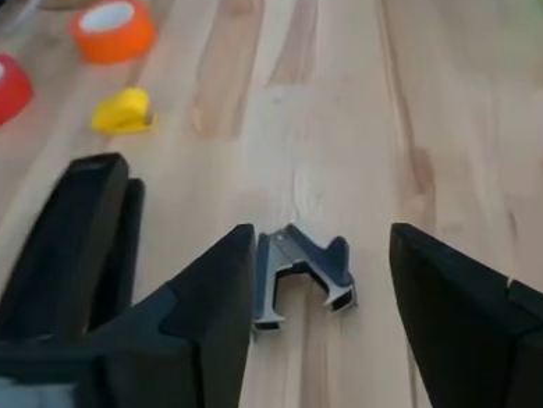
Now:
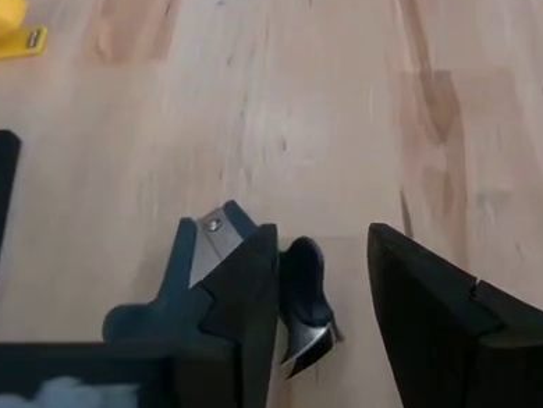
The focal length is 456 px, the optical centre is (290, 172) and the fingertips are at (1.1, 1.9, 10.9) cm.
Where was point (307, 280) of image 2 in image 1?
[341, 257]
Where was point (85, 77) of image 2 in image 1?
[186, 146]
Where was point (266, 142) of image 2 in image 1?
[309, 193]
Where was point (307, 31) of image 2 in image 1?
[334, 121]
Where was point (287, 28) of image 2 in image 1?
[321, 119]
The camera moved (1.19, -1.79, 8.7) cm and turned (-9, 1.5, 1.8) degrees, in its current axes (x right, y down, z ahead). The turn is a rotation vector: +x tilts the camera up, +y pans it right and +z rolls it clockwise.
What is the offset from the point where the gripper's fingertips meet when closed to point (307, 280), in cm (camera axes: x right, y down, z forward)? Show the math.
Same point in image 1: (341, 257)
Lens distortion: small
Corrected for the turn = (341, 257) rotated by (9, -1.5, -1.8) degrees = (330, 183)
Parallax in y = 183 − 280 = -97 px
Pixels from centre = 183 − 172 = 11 px
Depth = (focal length × move down − pixels from centre × move ahead) ÷ parallax = (456 × (-1.79) − 11 × 8.7) ÷ (-97) = (-816.24 − 95.7) ÷ (-97) = -911.94 ÷ (-97) = 9.4 cm
Right of the camera = (x − centre x) × depth ÷ focal length = (307 − 290) × 9.4 ÷ 456 = 0.4 cm
Down from the camera = (y − centre y) × depth ÷ focal length = (280 − 172) × 9.4 ÷ 456 = 2.2 cm
From the fingertips = (right, down, depth) − fingertips = (0.4, 2.2, 9.4) − (1.1, 1.9, 10.9) = (-0.7, 0.3, -1.5) cm
Between the fingers? yes
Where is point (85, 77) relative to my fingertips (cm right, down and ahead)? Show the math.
Same point in image 1: (186, 146)
Lens distortion: small
Corrected for the turn = (186, 146) rotated by (9, -1.5, -1.8) degrees = (169, 76)
Parallax in x = 169 − 85 = 84 px
Pixels from centre = 169 − 290 = -121 px
Depth = (focal length × move right − pixels from centre × move ahead) ÷ parallax = (456 × 1.19 − (-121) × 8.7) ÷ 84 = (542.64 − (-1052.7)) ÷ 84 = 1595.34 ÷ 84 = 19.0 cm
Right of the camera = (x − centre x) × depth ÷ focal length = (85 − 290) × 19.0 ÷ 456 = -8.5 cm
Down from the camera = (y − centre y) × depth ÷ focal length = (77 − 172) × 19.0 ÷ 456 = -4.0 cm
From the fingertips = (right, down, depth) − fingertips = (-8.5, -4.0, 19.0) − (1.1, 1.9, 10.9) = (-9.6, -5.9, 8.1) cm
Between the fingers? no
